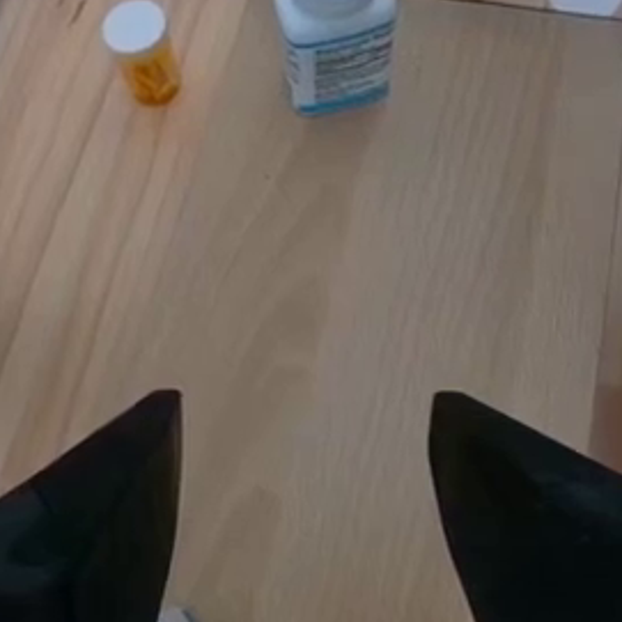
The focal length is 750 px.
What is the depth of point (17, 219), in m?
0.537
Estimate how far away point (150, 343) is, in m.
0.332
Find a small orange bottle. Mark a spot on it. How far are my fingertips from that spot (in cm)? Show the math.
Where the fingertips would meet: at (319, 432), depth ≈ 11.0 cm
Small orange bottle: at (136, 28), depth ≈ 50.4 cm
Forward = object depth - fingertip depth = 50.4 - 11.0 = 39.4 cm
Right of the fingertips ≈ -8.8 cm
Down from the fingertips ≈ -20.5 cm
Total distance = sqrt(forward^2 + right^2 + down^2) = sqrt(39.4^2 + (-8.8)^2 + (-20.5)^2) = 45.3 cm
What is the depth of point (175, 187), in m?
0.532
